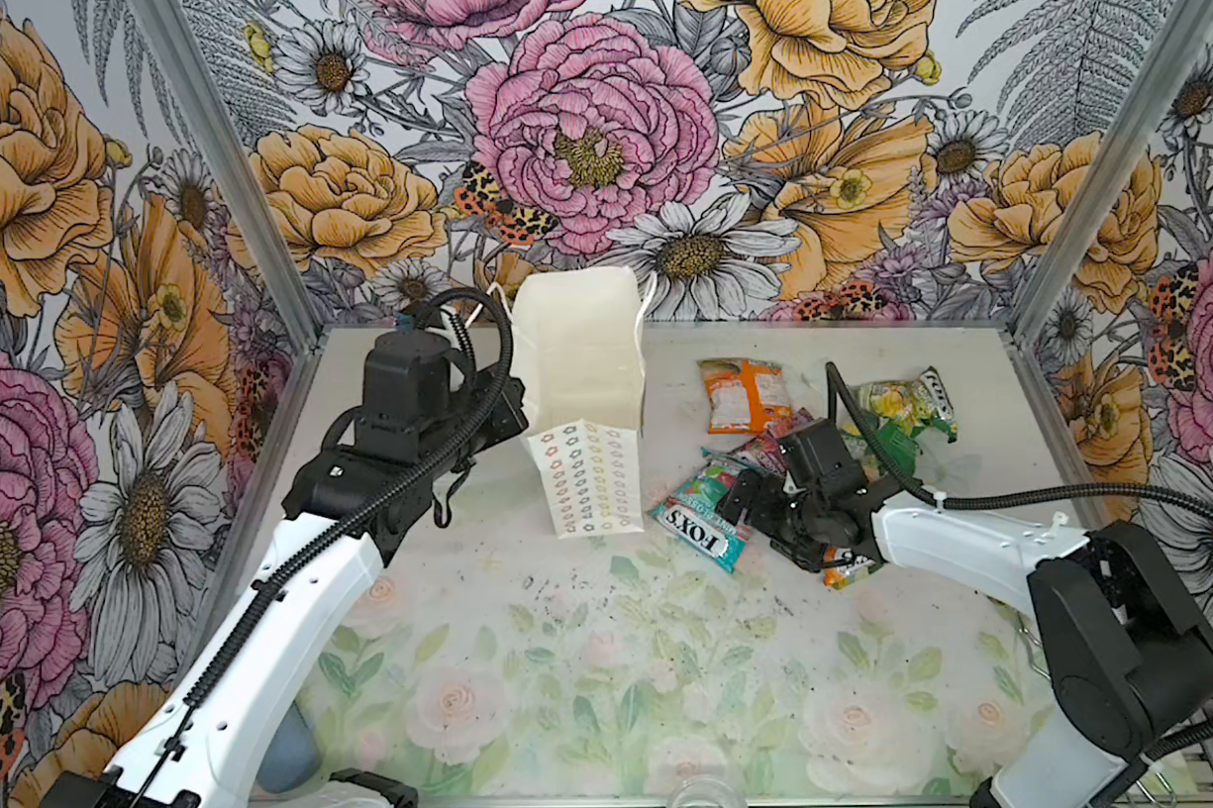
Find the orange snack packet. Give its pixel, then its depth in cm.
(744, 394), 111.1 cm
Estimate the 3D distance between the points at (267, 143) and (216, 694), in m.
0.823
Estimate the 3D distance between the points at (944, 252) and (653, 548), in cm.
65.4
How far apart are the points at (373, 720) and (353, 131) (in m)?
0.741
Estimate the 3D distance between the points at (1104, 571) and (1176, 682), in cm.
7.8
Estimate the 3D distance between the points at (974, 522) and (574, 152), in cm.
71.5
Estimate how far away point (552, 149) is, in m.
1.027
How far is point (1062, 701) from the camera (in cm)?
51.0
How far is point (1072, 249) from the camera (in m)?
1.131
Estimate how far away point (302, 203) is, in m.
1.094
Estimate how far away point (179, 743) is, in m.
0.410
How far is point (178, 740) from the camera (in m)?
0.410
